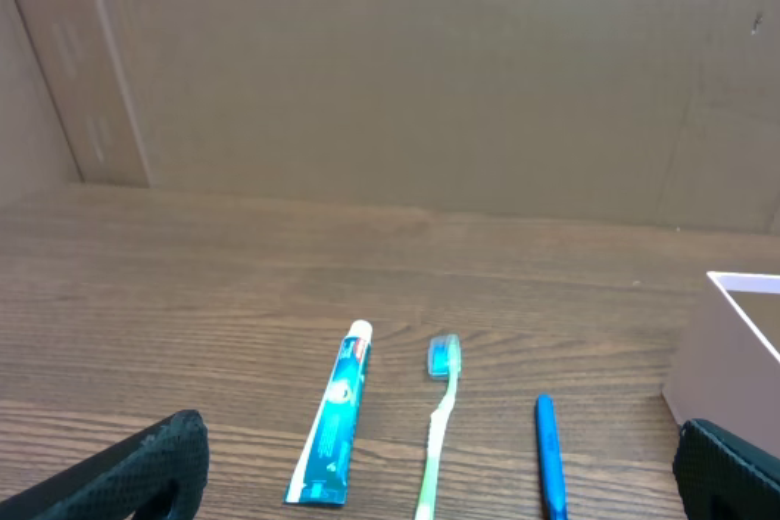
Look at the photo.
<question>After mirroring the image horizontally, which of the two has the smaller x coordinate, the teal toothpaste tube at x=321, y=472 or the toothbrush at x=446, y=345?</question>
<answer>the toothbrush</answer>
<question>Which side of the teal toothpaste tube at x=321, y=472 do I put my fingers on to slide it farther from the gripper, left or right, in the camera view?</question>
<answer>right</answer>
